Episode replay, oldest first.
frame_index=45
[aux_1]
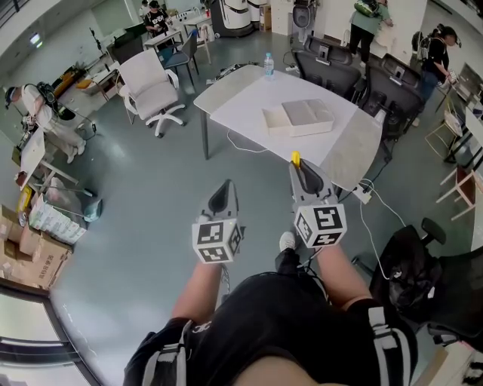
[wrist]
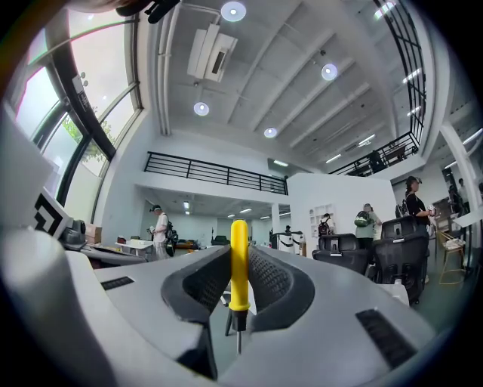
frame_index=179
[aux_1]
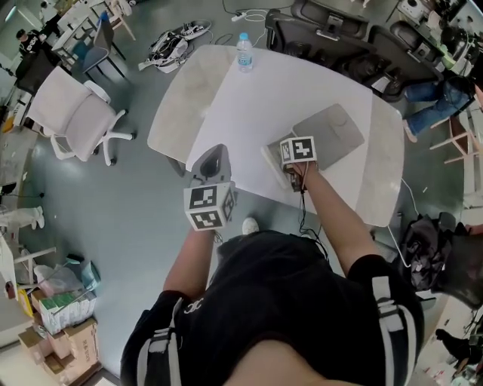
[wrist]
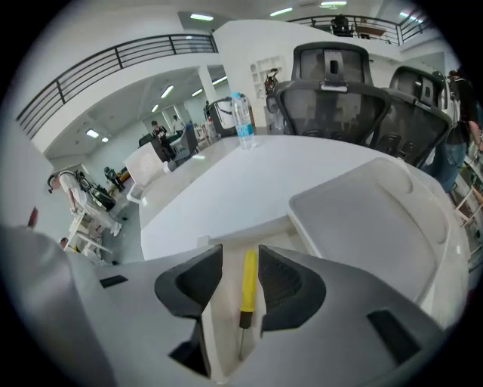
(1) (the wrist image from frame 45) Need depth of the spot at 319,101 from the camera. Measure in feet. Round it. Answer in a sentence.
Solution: The camera is 12 feet from the spot at 319,101.
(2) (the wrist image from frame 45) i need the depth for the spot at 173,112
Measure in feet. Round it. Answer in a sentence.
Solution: The spot at 173,112 sits about 14 feet away.
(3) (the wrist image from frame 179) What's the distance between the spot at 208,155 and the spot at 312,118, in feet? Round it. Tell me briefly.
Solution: Best guess: 2 feet.
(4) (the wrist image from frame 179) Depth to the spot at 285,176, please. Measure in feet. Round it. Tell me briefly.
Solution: 1 foot.
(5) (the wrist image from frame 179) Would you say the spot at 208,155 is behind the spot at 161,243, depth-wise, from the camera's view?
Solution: yes
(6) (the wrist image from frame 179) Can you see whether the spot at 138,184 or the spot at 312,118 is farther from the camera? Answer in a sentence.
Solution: It's the spot at 138,184.
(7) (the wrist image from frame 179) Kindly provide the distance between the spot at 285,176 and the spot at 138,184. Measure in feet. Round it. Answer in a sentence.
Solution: My estimate is 6 feet.
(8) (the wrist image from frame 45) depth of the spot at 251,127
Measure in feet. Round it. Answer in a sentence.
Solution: The spot at 251,127 sits about 18 feet away.
